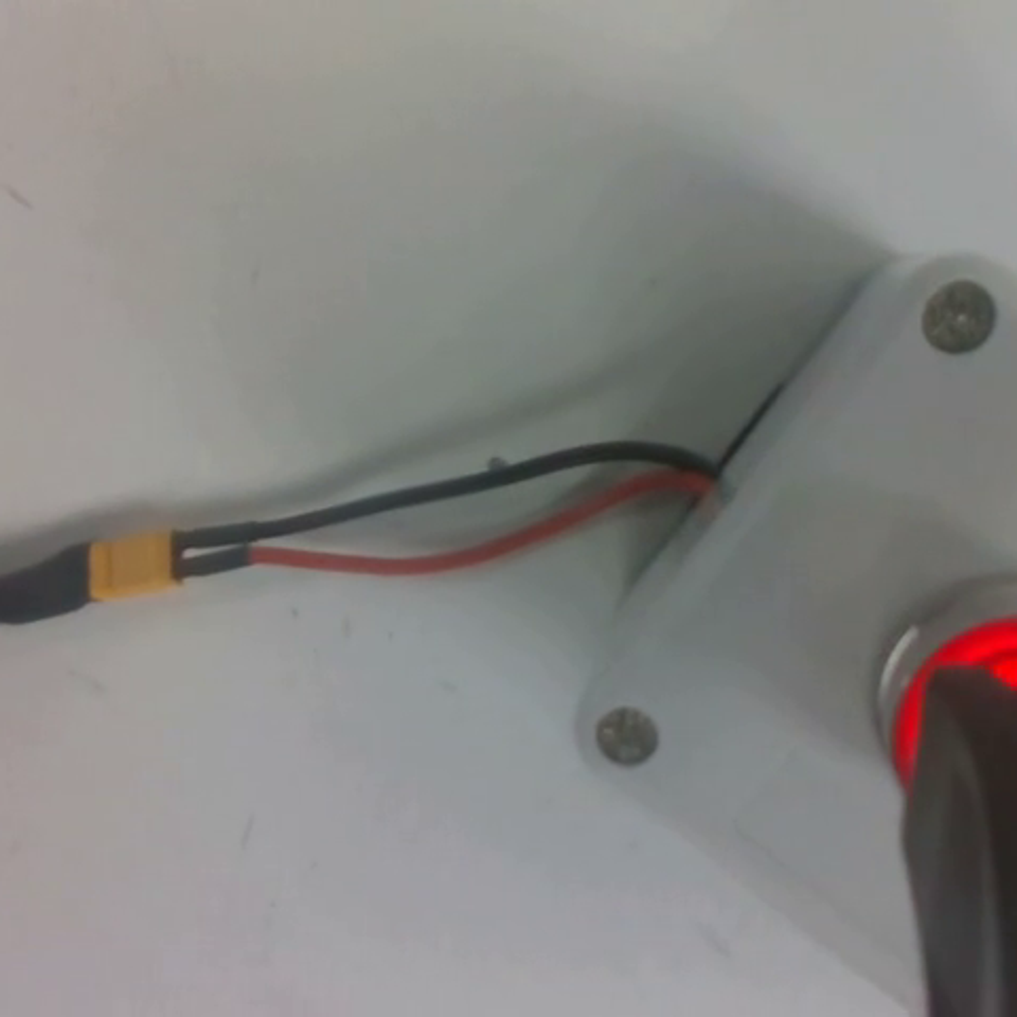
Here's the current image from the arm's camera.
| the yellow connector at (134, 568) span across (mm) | 11 |
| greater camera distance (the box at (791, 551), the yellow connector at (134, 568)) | yellow connector |
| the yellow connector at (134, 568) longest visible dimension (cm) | 1.5 |
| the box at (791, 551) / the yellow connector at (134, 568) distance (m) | 0.129 |
